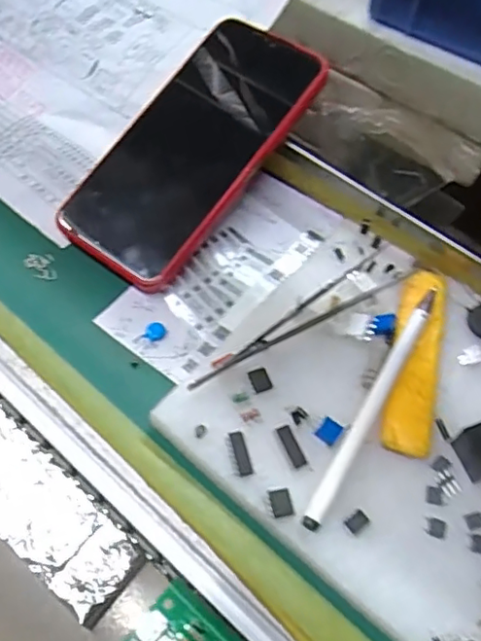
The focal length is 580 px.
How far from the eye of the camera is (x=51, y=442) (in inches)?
10.60

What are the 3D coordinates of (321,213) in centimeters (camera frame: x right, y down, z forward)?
(4.6, -6.1, 33.8)

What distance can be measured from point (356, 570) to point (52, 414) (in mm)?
149

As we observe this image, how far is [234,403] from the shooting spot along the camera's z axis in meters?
0.262

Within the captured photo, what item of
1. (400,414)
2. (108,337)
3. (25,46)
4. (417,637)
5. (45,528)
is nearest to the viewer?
(417,637)

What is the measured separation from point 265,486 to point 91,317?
123 millimetres

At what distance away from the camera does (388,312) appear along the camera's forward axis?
0.949ft

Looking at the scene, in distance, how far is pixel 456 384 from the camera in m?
0.278

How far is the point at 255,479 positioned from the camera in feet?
0.806

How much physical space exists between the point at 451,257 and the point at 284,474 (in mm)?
147

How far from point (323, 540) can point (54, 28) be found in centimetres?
34.6

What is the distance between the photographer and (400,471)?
0.254 metres

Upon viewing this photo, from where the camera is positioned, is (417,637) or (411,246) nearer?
(417,637)

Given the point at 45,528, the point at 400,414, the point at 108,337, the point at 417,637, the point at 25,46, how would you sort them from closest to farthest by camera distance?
the point at 417,637 < the point at 400,414 < the point at 108,337 < the point at 45,528 < the point at 25,46

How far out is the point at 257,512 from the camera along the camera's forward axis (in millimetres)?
241

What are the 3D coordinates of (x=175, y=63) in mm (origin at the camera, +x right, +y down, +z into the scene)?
(-38, -151, 340)

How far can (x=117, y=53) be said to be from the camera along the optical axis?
36.0cm

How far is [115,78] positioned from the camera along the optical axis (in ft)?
1.160

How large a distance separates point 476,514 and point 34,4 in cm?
39.5

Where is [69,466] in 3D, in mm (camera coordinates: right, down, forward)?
(-80, 68, 267)

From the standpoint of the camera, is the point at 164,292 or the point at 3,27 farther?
the point at 3,27

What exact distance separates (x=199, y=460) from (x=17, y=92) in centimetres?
27.0
